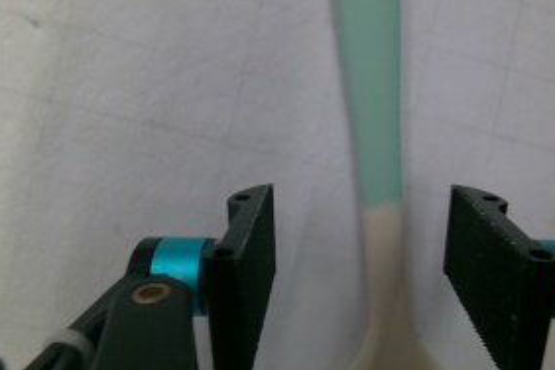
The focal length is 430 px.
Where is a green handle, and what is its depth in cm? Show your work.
Position in the image: (363, 36)
Edges: (344, 84), (397, 84)
Span in pixels = 397 - 344 = 53 px
Real span ≈ 1.5 cm
Depth = focal length · real span / span in pixels = 430 · 1.5 / 53 = 12.2 cm
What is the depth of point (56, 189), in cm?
11.3
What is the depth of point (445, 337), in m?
0.122
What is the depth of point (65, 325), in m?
0.114
